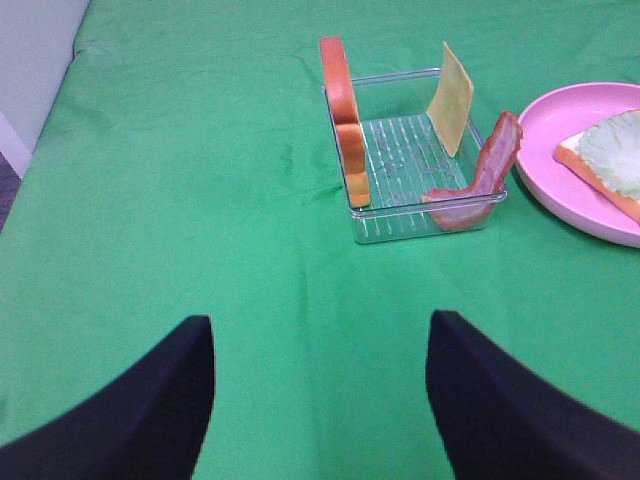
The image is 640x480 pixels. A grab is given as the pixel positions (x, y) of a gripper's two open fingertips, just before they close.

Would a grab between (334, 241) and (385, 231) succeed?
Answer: No

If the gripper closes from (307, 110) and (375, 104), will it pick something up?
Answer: Yes

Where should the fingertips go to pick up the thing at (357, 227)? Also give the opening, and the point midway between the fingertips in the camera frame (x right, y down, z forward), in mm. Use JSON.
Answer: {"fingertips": [[420, 139], [527, 148]], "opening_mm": 88, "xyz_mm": [133, -64, 425]}

